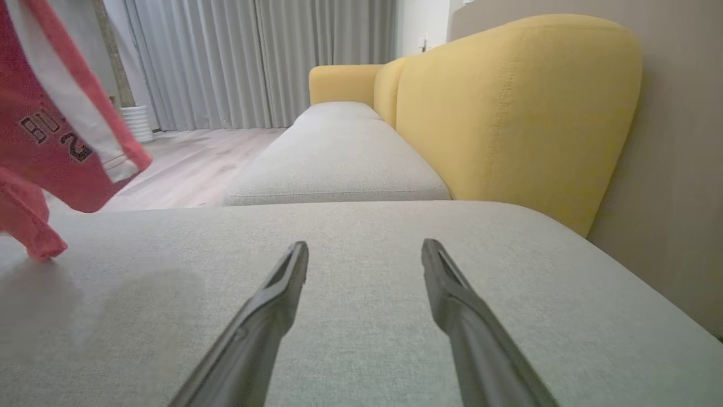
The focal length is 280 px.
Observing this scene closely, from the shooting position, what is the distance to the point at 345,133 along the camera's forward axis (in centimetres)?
111.2

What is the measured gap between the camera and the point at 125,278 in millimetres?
277

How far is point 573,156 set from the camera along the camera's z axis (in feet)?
1.865

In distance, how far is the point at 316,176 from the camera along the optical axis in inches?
26.97

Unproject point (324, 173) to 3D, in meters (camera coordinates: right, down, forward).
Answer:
(-0.091, -0.071, 0.695)

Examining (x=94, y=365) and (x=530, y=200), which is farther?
(x=530, y=200)

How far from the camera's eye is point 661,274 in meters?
0.505

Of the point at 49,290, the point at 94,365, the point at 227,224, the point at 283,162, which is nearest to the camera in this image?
the point at 94,365

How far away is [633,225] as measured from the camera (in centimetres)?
56.3

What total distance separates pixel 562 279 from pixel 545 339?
9.8 cm

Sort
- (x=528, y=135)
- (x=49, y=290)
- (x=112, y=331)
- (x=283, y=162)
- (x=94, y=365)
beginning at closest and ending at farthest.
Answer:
(x=94, y=365) < (x=112, y=331) < (x=49, y=290) < (x=528, y=135) < (x=283, y=162)

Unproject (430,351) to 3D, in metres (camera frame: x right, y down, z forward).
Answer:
(0.053, 0.114, 0.207)

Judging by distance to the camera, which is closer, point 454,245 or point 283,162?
point 454,245

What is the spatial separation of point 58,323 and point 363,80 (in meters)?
2.781

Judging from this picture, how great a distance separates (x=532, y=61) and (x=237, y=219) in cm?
57.1

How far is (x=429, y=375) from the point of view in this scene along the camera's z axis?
0.624 ft

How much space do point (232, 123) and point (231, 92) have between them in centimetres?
37.2

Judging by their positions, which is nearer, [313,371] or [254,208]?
[313,371]

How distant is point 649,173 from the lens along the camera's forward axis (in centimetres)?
53.6

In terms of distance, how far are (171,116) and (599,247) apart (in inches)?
171.14

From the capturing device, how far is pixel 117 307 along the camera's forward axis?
0.790 feet

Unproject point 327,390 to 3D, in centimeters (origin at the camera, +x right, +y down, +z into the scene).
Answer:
(-2.3, 12.7, 18.0)

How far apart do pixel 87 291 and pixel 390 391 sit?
302mm
